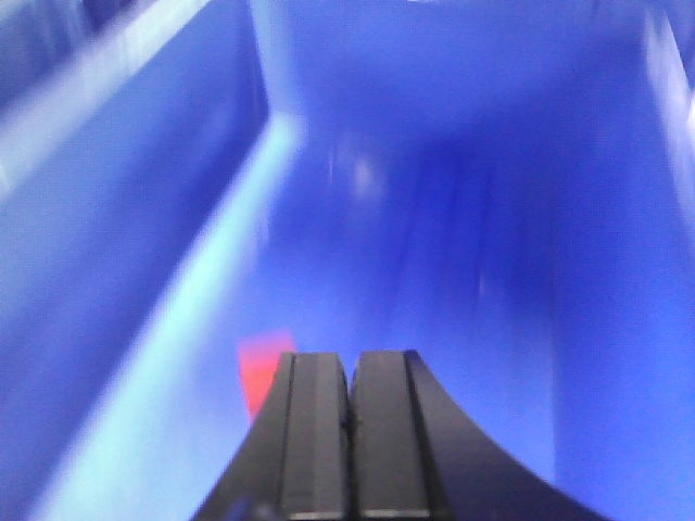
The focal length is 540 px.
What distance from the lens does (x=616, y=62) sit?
0.405 m

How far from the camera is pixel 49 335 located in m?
0.309

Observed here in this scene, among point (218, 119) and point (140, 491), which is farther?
point (218, 119)

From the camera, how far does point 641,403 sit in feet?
0.872

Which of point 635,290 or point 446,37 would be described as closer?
point 635,290

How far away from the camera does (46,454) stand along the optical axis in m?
0.310

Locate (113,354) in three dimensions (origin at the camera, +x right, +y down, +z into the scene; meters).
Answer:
(-0.153, 0.074, 0.355)

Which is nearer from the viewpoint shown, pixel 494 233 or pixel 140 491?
pixel 140 491

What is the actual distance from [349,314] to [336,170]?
0.174 m

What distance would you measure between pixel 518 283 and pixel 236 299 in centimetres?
22.5

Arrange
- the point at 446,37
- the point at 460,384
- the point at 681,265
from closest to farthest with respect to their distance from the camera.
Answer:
the point at 681,265
the point at 460,384
the point at 446,37

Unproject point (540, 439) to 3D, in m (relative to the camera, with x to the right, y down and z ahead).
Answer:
(0.123, 0.125, 0.344)

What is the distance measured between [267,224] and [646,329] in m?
0.297

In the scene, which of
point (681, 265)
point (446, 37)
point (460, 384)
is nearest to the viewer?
point (681, 265)

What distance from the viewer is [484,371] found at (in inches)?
14.87

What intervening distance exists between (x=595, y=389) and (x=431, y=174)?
0.263m

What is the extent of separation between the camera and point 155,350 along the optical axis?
0.376m

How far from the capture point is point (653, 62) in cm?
37.3

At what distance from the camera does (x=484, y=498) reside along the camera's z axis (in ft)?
0.215

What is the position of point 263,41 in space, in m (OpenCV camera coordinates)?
(-0.075, -0.181, 0.487)

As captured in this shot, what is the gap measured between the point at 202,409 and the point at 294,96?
31.2 centimetres

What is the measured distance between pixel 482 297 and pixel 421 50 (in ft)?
0.706

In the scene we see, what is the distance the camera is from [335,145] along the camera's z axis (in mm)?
536
